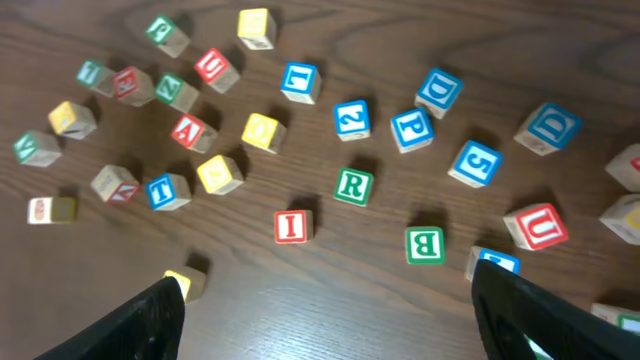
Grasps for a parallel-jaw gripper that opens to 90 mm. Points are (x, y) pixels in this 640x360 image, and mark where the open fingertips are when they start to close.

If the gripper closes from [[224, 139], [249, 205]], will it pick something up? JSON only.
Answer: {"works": true}

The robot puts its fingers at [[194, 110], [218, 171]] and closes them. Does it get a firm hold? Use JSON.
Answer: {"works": false, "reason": "finger_hits_object"}

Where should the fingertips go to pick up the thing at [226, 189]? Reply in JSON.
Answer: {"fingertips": [[199, 183], [250, 162]]}

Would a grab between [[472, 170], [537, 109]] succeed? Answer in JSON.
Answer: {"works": false, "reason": "blocked"}

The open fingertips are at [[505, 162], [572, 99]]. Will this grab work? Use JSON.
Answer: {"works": true}

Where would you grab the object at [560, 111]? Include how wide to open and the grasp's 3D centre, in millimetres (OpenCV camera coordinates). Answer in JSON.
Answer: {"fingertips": [[512, 114], [569, 150]], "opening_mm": 55, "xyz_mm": [199, -41, 286]}

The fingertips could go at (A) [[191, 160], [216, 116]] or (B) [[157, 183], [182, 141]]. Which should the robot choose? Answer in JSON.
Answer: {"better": "A", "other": "finger_hits_object"}

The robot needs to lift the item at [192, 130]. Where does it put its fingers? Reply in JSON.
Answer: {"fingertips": [[172, 157], [232, 119]]}

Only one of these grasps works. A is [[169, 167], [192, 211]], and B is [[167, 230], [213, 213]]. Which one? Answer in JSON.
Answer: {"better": "A", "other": "misses"}

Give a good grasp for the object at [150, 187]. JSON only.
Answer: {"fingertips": [[166, 163], [183, 224]]}

